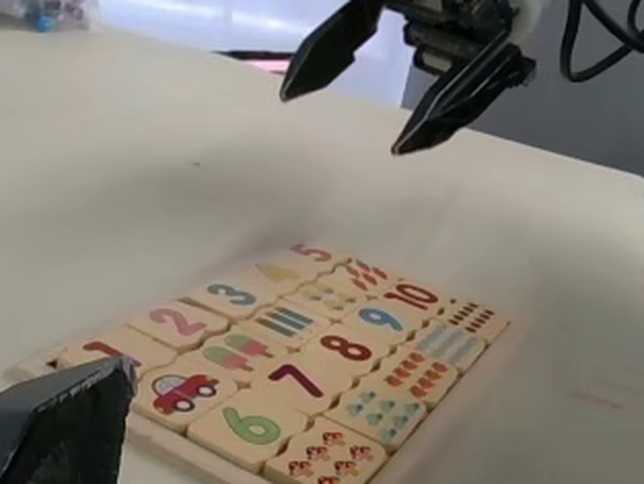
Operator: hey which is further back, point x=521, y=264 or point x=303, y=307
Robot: Point x=521, y=264.
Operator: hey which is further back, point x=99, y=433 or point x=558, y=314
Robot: Point x=558, y=314.
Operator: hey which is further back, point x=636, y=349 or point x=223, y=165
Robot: Point x=223, y=165.
